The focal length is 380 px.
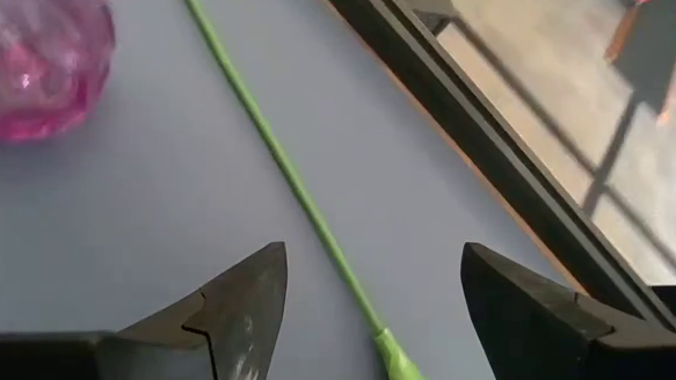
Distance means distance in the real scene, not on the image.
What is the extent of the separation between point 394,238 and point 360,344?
0.05m

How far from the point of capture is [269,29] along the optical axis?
0.590 ft

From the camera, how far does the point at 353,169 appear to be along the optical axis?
177 millimetres

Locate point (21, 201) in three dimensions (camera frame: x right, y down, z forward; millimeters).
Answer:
(-104, 4, 122)

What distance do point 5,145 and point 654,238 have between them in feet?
7.50

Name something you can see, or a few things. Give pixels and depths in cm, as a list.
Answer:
- pink vase (24,56): 9.0 cm

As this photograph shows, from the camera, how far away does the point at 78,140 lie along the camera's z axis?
0.13 meters

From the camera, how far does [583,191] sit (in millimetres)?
1612

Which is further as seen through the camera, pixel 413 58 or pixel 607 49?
pixel 607 49

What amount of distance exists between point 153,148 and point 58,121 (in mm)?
35

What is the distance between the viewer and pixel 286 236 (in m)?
0.15

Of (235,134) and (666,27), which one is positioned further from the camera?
(666,27)

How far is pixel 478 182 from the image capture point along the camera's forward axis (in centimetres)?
20.7

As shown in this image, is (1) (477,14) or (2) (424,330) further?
(1) (477,14)

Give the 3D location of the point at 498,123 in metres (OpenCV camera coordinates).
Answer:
(0.088, -0.037, 0.204)

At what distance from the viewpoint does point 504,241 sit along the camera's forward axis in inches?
7.97

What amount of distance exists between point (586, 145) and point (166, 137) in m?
2.00

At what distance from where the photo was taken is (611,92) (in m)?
1.95
